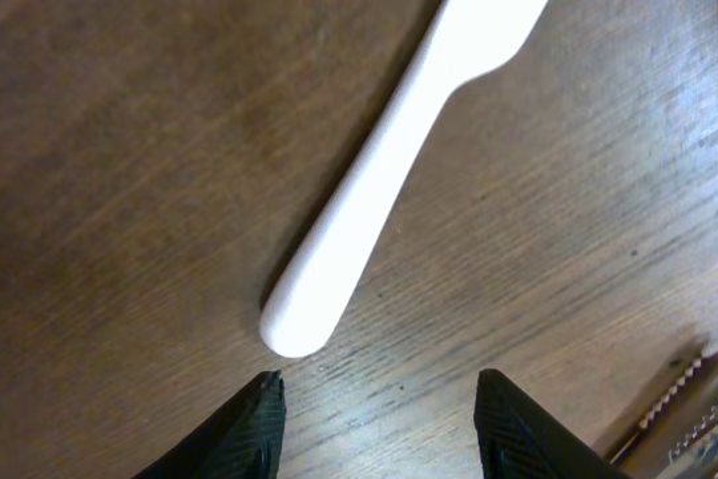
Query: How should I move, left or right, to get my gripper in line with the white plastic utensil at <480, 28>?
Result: right
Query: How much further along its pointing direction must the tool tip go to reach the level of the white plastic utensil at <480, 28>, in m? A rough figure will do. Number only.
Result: 0.05
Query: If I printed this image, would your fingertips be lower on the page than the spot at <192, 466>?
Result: no
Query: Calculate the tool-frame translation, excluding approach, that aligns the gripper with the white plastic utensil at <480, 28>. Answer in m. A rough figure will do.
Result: right 0.03 / up 0.07
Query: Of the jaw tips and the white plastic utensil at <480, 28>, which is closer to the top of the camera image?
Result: the white plastic utensil at <480, 28>
